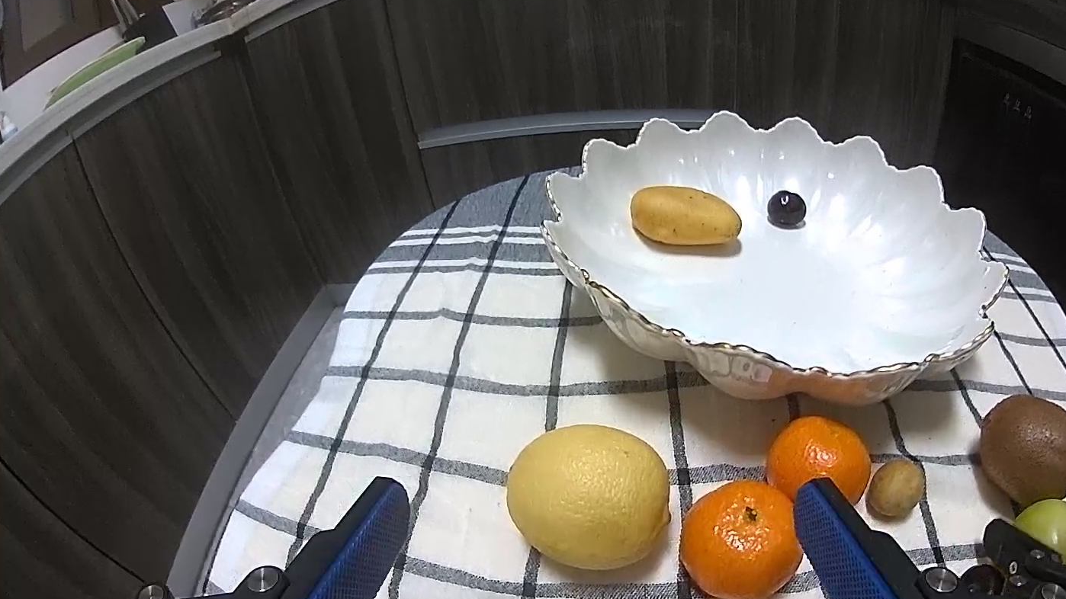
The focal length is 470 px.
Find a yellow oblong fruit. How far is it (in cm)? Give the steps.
Pixel: (668, 213)
Endpoints: (630, 216), (738, 216)
Span in pixels = 738 - 630 = 108 px
Actual span: about 7.2 cm
Depth = focal length * actual span / span in pixels = 470 * 7.2 / 108 = 31.3 cm
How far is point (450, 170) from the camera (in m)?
0.827
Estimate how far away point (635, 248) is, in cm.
31.1
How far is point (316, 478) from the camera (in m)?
0.209
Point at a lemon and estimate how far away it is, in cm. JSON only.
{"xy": [588, 491], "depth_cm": 14.9}
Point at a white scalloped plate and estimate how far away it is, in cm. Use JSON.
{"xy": [863, 299], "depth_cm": 27.0}
